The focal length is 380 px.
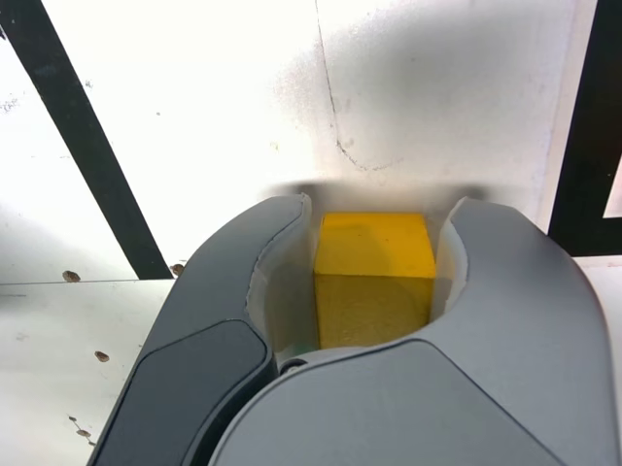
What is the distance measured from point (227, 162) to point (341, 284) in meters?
0.068

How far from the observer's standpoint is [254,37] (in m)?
0.123

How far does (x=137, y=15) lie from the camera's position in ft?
0.408

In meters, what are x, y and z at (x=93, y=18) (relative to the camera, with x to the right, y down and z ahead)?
(-0.072, -0.073, 0.127)

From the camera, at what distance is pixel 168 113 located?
14.2cm

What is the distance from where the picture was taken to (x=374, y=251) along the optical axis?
0.127 m

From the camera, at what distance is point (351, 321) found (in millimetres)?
128

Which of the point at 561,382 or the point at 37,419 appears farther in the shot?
the point at 37,419

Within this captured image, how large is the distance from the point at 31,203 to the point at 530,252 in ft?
0.662

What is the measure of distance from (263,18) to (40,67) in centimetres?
8.7

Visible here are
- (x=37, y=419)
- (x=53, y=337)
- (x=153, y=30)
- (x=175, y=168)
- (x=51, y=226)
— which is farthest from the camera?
(x=37, y=419)

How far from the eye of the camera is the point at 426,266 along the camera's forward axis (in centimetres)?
11.9

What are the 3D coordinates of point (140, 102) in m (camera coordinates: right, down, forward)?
(-0.063, -0.049, 0.141)

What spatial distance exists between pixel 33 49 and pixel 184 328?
0.419 feet

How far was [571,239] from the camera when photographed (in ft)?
0.485

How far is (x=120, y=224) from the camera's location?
17.6cm

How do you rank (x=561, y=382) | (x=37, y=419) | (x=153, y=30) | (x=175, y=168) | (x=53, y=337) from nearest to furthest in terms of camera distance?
1. (x=561, y=382)
2. (x=153, y=30)
3. (x=175, y=168)
4. (x=53, y=337)
5. (x=37, y=419)

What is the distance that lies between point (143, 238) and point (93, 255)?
3.3 cm

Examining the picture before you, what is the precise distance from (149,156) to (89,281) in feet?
0.295

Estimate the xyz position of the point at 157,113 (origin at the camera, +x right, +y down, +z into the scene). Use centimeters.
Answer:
(-5.7, -4.6, 14.2)

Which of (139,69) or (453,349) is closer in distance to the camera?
(453,349)

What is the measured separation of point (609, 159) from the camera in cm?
12.9

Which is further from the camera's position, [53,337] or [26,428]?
[26,428]
